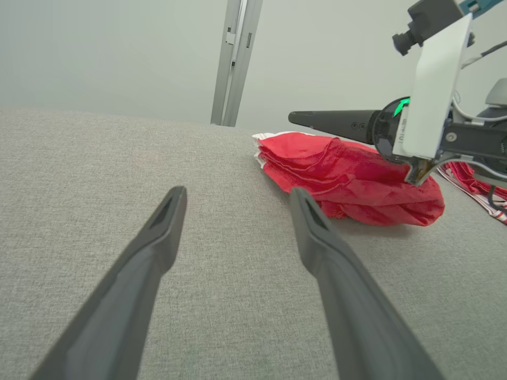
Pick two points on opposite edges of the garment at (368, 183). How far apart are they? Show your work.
True size ≈ 19.8 cm
Edges: (262, 165), (442, 197)
Size in pixels = √((442 - 262)² + (197 - 165)²) = 183 px
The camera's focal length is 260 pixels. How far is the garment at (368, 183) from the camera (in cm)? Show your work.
Depth = focal length × true size / size in pixels = 260 × 19.8 / 183 = 28.1 cm
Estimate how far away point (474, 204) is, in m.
0.398
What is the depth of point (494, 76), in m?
0.845
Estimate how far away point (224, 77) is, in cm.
71.9
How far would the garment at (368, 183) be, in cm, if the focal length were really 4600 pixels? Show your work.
Depth = focal length × true size / size in pixels = 4600 × 19.8 / 183 = 497.7 cm
